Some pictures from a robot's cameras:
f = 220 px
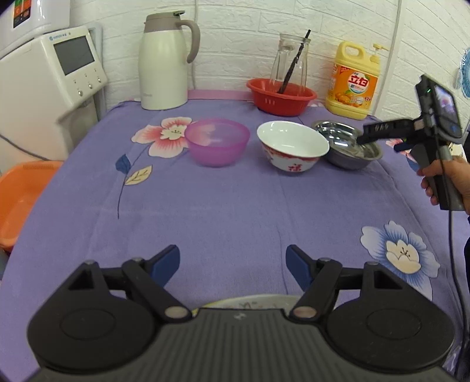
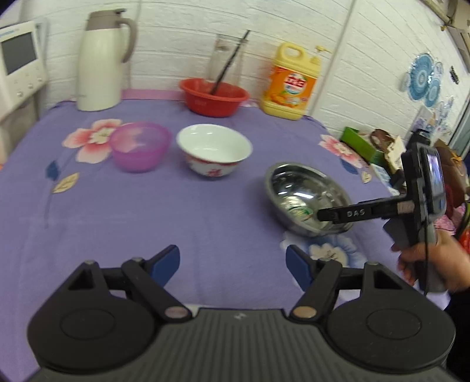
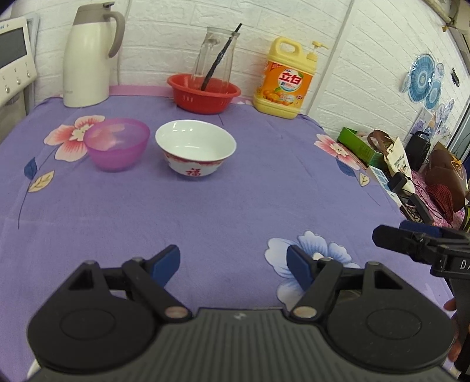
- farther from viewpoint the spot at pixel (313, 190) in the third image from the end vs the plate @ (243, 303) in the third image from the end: The spot at pixel (313, 190) in the third image from the end.
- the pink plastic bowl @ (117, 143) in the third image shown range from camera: 310 mm.
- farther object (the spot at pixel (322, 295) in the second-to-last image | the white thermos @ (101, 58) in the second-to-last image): The white thermos @ (101, 58) in the second-to-last image.
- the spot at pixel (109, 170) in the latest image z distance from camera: 265 mm.
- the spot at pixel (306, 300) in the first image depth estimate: 67 mm.
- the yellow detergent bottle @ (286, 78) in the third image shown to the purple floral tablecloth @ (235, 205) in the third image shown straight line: 435 mm.
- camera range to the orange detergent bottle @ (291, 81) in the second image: 561 mm.
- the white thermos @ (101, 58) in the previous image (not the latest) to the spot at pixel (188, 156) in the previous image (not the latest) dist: 356 mm.
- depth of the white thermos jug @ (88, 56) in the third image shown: 312 mm.
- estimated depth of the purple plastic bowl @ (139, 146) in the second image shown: 346 mm.
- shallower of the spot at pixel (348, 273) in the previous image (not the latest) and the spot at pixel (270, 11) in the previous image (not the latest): The spot at pixel (348, 273) in the previous image (not the latest).
